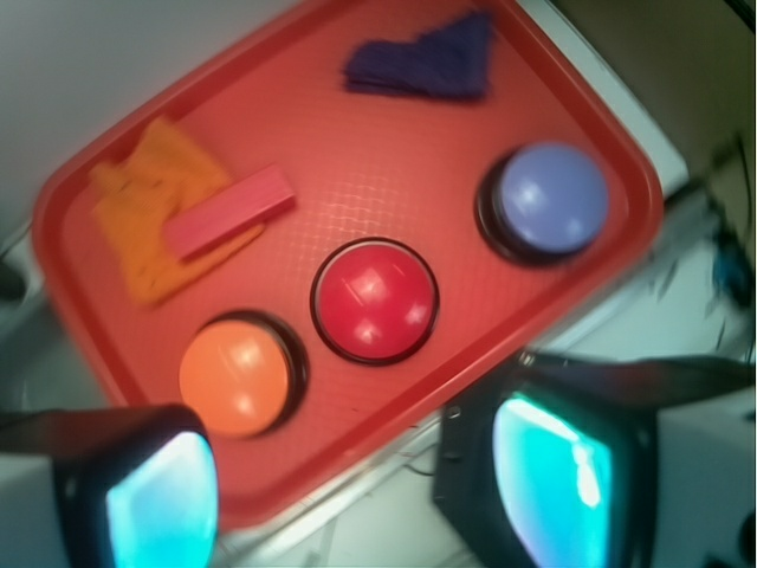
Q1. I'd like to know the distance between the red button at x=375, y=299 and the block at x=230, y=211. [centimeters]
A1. 12.1cm

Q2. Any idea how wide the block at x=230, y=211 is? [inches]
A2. Looks like 1.2in.

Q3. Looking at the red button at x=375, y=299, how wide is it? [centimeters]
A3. Somewhere near 8.2cm.

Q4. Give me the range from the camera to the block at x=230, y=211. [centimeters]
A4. About 27.1cm from the camera.

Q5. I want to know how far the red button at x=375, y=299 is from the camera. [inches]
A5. Its depth is about 9.6in.

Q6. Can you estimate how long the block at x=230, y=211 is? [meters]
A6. Estimated 0.096m.

